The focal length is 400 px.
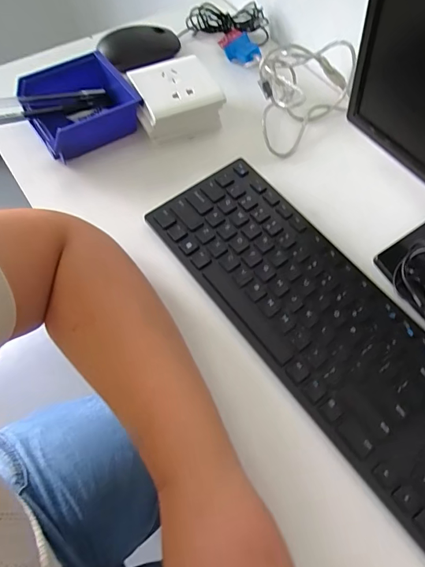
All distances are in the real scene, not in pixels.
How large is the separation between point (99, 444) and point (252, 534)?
0.29m

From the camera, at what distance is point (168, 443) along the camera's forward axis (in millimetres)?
264

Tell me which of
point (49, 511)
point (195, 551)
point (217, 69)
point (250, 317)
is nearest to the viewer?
point (195, 551)

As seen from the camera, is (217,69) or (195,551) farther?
(217,69)

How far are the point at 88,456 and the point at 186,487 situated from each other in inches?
10.61

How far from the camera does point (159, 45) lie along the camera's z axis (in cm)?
55.5

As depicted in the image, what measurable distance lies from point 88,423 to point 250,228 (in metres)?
0.32

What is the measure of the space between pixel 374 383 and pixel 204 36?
1.687ft

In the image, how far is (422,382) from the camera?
0.32m

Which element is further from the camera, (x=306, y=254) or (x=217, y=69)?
(x=217, y=69)

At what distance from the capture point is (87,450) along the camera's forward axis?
48.0 cm

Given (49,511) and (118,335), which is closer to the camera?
(118,335)

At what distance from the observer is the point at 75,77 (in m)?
0.47

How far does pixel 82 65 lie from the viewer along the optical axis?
46.5 cm

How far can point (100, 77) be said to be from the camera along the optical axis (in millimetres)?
478

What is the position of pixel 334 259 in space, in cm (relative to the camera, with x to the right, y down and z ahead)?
(11.4, -2.2, 37.6)

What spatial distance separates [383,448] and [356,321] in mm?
101

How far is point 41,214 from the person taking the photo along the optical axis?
31.8 centimetres

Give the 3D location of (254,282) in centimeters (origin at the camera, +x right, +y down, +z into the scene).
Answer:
(3.9, -0.1, 36.7)

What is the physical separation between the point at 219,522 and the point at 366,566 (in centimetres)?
11.6

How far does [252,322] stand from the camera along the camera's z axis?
1.154 feet

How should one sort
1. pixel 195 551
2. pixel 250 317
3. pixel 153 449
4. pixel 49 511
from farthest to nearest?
pixel 49 511 → pixel 250 317 → pixel 153 449 → pixel 195 551

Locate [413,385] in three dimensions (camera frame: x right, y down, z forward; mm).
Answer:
(162, 82, 323)
